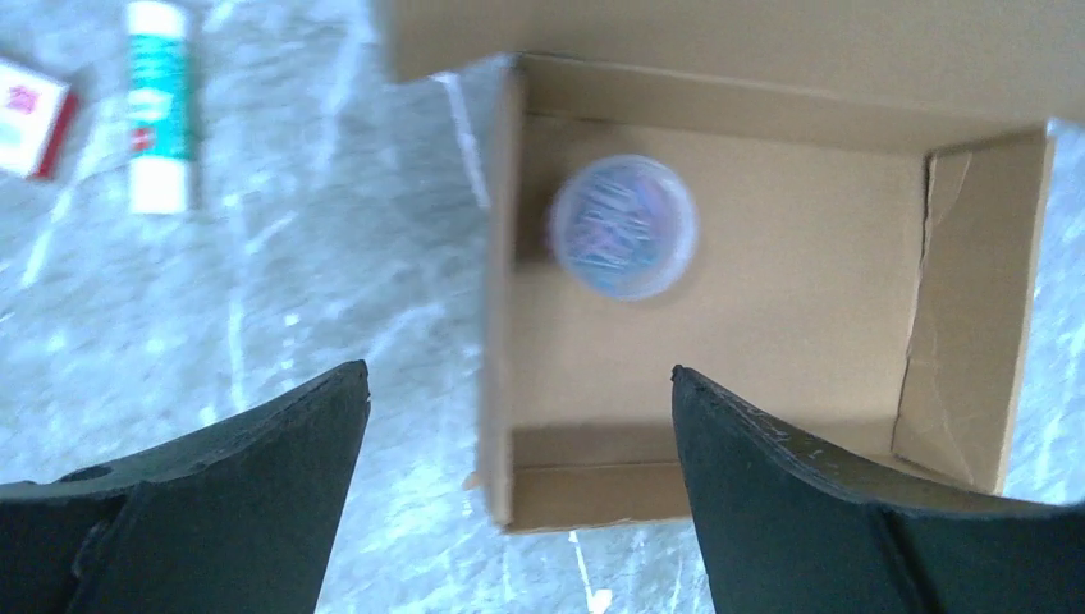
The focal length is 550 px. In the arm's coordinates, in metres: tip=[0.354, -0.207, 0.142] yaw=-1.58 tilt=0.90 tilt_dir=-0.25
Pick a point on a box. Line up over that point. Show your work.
Box: at (35, 96)
Going straight down, the gripper lands at: (455, 339)
Gap right in the picture ≈ -0.163 m
Gap up in the picture ≈ 0.096 m
Picture right, in the arm's axes = (cos(yaw), sin(yaw)) = (cos(-1.58), sin(-1.58)) = (-0.009, -1.000)
Picture up, in the arm's axes = (-sin(yaw), cos(yaw)) = (1.000, -0.009)
Move = gap right · picture right + gap up · picture up = -0.163 · (-0.009, -1.000) + 0.096 · (1.000, -0.009) = (0.097, 0.162) m
Target = tip + move = (0.354, -0.207) + (0.097, 0.162) = (0.451, -0.045) m
Length of the move = √(0.097² + 0.162²) = 0.189 m
Already lined up (within 0.02 m)? 0.189 ≥ 0.02, so no
